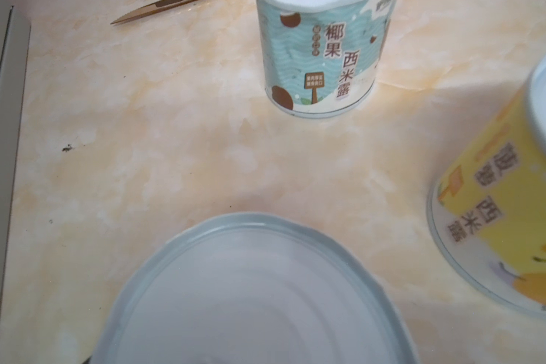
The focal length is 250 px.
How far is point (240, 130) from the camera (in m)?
0.168
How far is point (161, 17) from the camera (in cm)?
25.4
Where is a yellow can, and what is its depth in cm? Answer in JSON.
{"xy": [518, 201], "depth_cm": 7.1}
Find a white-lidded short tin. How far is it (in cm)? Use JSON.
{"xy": [323, 34], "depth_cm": 12.0}
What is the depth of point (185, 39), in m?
0.229
